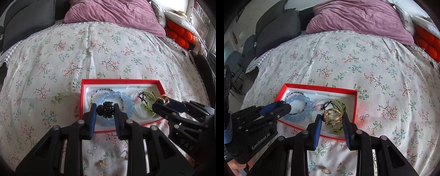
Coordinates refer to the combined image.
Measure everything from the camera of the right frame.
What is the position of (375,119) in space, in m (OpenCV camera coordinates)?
(0.097, 0.055, 0.162)

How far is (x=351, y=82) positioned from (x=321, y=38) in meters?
0.284

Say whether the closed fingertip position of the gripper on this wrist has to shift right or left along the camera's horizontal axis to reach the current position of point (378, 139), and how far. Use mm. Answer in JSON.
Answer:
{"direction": "right", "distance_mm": 44}

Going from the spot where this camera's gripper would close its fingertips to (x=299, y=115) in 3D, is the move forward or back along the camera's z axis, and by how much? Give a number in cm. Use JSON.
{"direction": "forward", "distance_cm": 2.5}

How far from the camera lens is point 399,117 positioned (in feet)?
0.492

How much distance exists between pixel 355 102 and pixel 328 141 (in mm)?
98

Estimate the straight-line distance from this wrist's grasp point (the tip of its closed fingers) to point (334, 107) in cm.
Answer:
3.3

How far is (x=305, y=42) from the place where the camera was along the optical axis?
1.181 feet

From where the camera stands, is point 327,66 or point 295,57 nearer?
point 327,66

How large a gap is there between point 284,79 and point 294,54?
0.518ft

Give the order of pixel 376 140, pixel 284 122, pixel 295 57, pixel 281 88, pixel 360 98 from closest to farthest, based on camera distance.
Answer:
pixel 376 140 < pixel 284 122 < pixel 360 98 < pixel 281 88 < pixel 295 57

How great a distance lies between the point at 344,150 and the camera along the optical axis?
14.1cm

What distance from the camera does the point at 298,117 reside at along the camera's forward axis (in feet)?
0.496

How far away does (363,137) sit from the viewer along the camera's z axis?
66mm

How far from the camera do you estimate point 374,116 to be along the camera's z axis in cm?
16.7

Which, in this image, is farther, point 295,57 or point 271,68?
point 271,68

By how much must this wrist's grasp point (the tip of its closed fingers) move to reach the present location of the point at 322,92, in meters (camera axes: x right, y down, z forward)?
(-0.022, -0.042, 0.046)

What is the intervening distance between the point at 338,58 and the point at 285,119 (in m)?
0.257

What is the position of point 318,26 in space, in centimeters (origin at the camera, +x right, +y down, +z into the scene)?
(-9.5, -47.7, 42.3)

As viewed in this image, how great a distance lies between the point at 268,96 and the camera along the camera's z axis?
0.801 feet

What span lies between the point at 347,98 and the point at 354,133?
0.092 meters

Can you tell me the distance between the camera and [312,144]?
0.063 metres

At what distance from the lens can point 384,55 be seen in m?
0.254

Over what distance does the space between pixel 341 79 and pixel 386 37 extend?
48.4 centimetres

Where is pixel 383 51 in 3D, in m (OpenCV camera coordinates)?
(0.210, -0.180, 0.257)

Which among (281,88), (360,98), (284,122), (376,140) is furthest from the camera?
(281,88)

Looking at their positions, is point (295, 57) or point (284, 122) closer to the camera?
point (284, 122)
